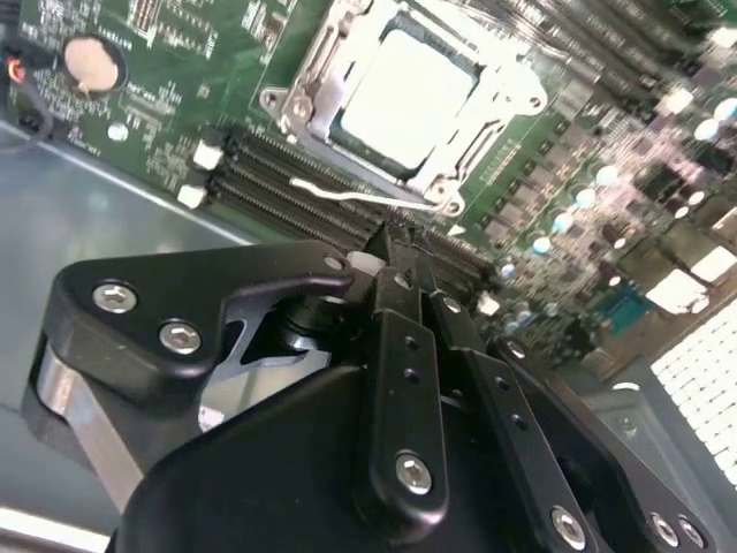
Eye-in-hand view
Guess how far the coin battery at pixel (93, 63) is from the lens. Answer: That's 17.7 centimeters.
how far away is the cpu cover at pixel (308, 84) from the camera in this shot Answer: Roughly 18.1 centimeters.
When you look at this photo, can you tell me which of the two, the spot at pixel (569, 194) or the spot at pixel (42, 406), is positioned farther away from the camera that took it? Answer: That would be the spot at pixel (569, 194).
